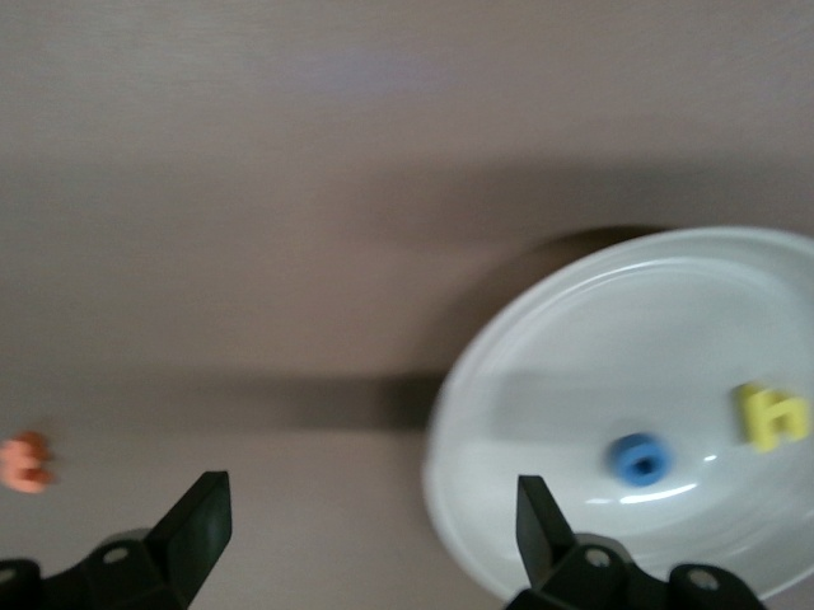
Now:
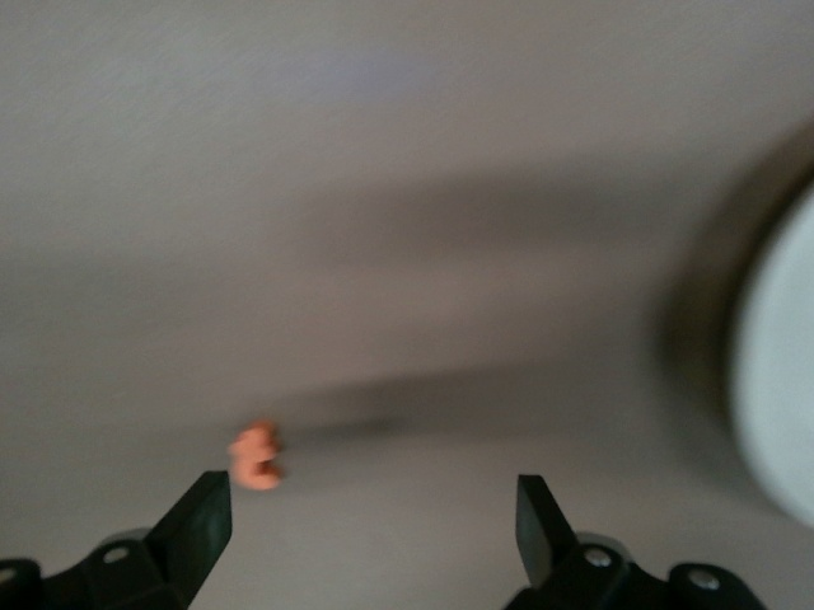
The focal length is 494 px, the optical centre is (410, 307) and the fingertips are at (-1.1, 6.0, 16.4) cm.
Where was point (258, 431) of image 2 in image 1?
[20, 443]
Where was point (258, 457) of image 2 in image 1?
[21, 464]
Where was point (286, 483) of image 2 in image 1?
[55, 489]
